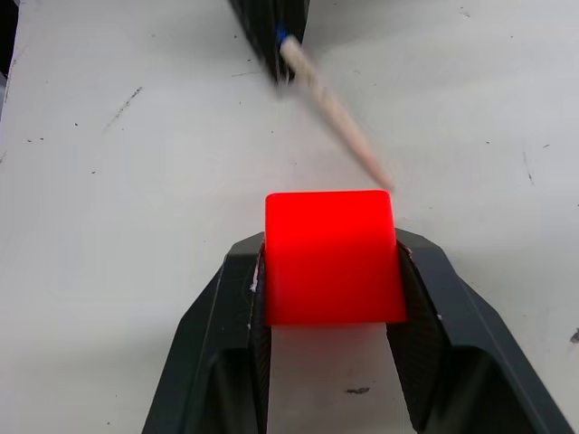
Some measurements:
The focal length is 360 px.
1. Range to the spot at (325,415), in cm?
8.1 centimetres, roughly.
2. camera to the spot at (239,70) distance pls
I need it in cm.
Somewhere near 12.6 centimetres.
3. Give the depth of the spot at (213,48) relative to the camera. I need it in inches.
It's 5.1 inches away.
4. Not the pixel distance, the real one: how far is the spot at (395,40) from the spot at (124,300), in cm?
That's roughly 12.7 centimetres.
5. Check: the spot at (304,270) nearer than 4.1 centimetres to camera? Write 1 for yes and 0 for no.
0
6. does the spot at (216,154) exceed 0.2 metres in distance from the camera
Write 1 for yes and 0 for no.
0
